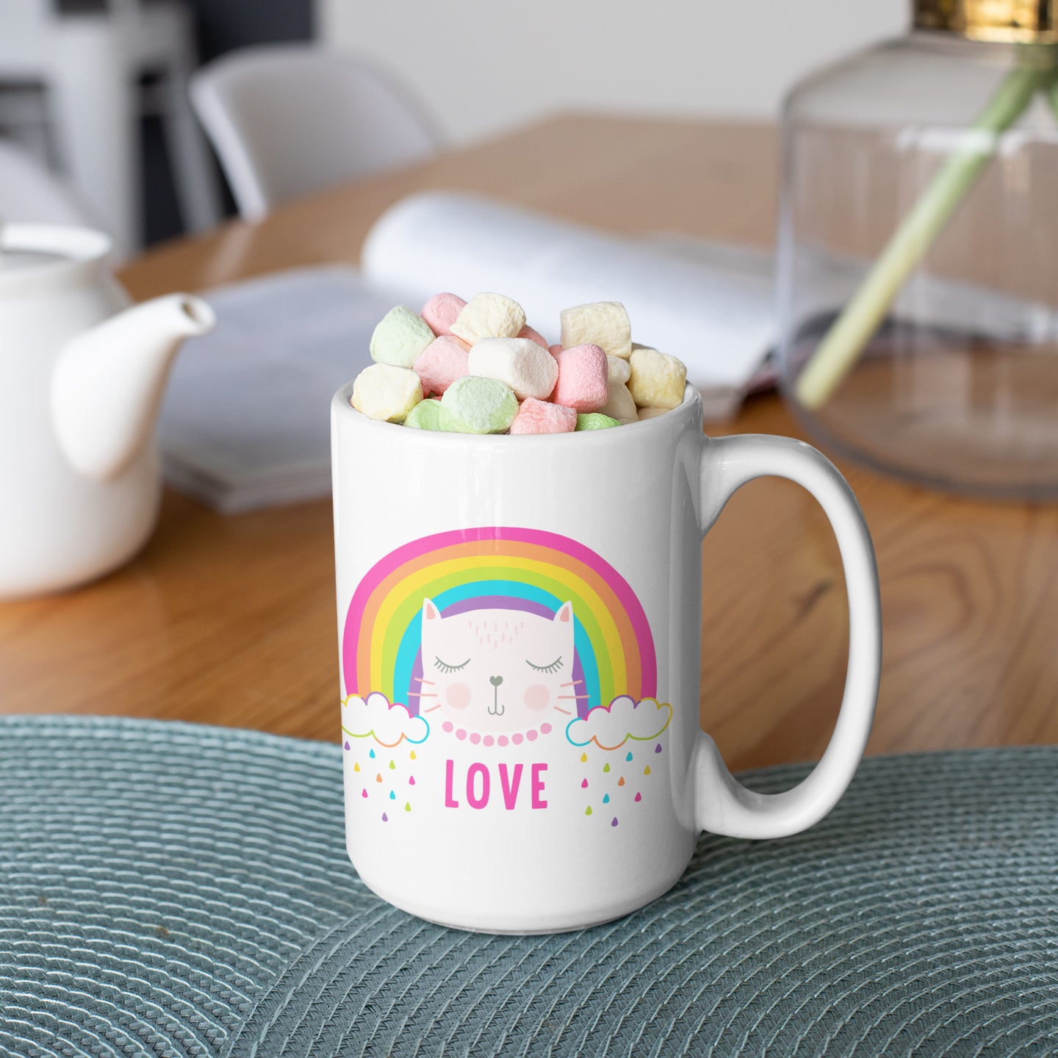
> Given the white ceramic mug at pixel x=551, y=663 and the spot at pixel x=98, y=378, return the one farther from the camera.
the spot at pixel x=98, y=378
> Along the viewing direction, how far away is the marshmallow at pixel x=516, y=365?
50 cm
